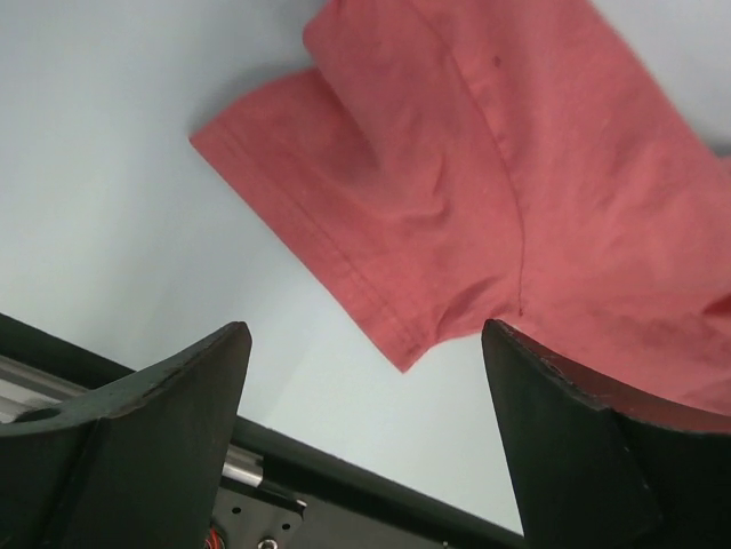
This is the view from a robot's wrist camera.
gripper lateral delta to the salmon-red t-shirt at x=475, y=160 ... Right by 5.7 cm
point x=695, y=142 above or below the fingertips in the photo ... Above
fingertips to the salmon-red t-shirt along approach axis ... 10.5 cm
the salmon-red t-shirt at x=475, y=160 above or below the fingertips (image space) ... Above
